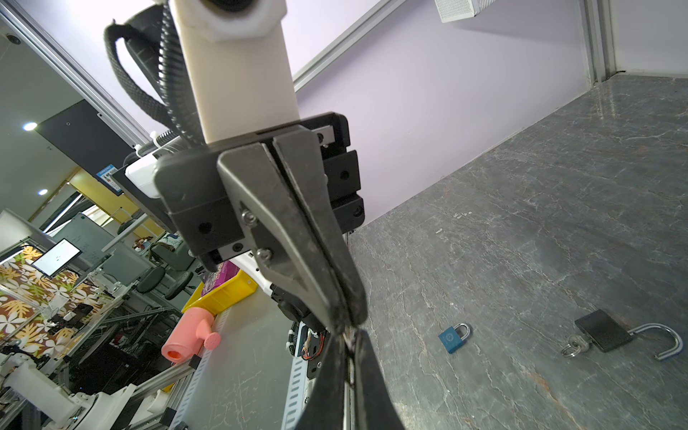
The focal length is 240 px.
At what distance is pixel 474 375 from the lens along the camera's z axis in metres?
0.30

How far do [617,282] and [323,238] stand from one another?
0.38 m

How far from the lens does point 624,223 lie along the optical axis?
0.32 meters

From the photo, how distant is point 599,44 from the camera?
1.759 feet

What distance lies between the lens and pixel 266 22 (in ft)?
0.31

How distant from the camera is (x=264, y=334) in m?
0.60

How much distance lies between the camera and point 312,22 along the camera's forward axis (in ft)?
1.74

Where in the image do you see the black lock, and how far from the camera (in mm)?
[603,331], 250 mm

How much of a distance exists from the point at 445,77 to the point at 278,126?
1.934 ft

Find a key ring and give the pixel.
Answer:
(574, 345)

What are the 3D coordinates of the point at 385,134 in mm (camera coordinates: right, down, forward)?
(100, -179, 640)

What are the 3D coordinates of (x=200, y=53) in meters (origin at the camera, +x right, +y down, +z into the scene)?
(-0.057, -0.055, 0.092)

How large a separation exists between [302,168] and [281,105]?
0.130 ft

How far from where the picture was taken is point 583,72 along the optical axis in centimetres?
57.6

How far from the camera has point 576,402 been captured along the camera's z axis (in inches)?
9.24

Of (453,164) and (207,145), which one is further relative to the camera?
(453,164)

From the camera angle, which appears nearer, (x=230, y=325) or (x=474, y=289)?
(x=474, y=289)

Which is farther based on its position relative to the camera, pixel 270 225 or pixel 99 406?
pixel 99 406

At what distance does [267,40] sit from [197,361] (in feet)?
2.87
